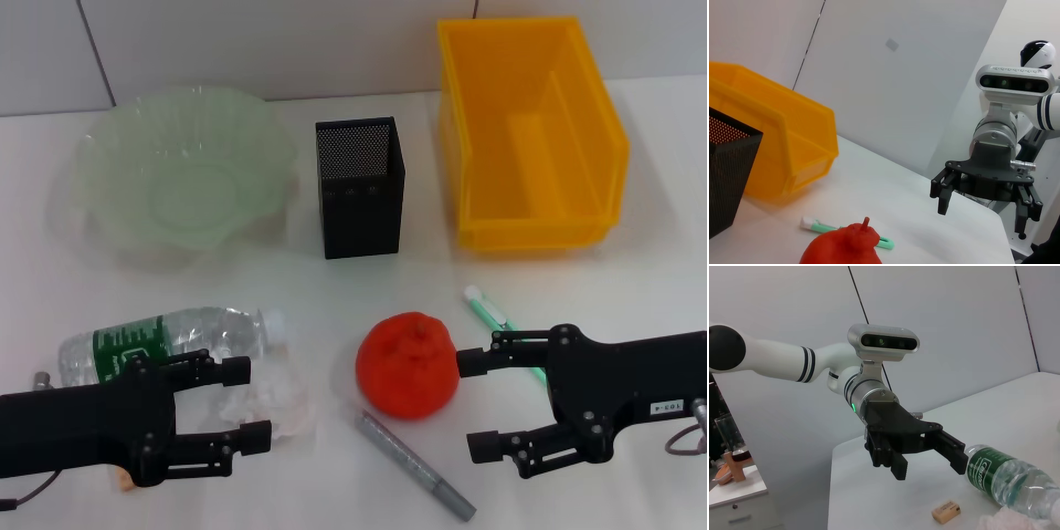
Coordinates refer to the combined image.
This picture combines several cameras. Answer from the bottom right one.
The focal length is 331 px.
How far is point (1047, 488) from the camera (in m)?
0.359
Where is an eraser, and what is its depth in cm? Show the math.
Location: (945, 511)
Opposite edges: (934, 519), (957, 504)
Apparent size = √((957 − 934)² + (519 − 504)²) = 27 px
Actual size ≈ 3.6 cm
Distance = focal length × actual size / apparent size = 331 × 3.6 / 27 = 44.1 cm
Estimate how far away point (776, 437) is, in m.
0.873
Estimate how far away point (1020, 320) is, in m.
0.892
